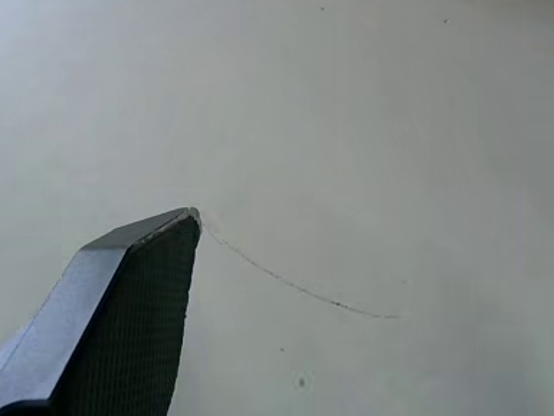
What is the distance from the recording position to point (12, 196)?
15.7 cm

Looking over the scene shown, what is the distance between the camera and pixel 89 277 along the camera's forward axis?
0.239ft

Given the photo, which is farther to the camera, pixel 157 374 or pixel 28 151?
pixel 28 151

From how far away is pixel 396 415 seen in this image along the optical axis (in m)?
0.120

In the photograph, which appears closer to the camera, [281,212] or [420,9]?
[281,212]

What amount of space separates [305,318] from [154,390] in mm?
56

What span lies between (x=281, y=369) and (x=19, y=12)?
0.505 ft

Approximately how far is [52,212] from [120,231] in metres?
0.074

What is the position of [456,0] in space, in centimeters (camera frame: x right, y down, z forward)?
(6.4, -7.4, 19.2)

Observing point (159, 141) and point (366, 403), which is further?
point (159, 141)

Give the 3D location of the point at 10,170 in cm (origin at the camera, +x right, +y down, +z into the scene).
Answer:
(-7.2, -1.1, 16.2)

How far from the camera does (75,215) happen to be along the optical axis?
153 mm

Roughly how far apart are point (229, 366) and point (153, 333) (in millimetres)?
49

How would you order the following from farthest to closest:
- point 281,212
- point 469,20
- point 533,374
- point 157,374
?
point 469,20, point 281,212, point 533,374, point 157,374

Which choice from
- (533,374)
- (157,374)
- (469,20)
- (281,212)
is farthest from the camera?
(469,20)

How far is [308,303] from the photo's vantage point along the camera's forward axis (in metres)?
0.136

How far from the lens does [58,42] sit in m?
0.190

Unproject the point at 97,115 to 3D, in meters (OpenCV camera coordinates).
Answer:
(-0.052, -0.027, 0.171)

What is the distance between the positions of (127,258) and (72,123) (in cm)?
10.7

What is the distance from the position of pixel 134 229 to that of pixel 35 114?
0.103m

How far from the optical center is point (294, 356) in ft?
0.422

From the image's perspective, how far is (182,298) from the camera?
9.6 centimetres

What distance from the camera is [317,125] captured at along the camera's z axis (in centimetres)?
16.4
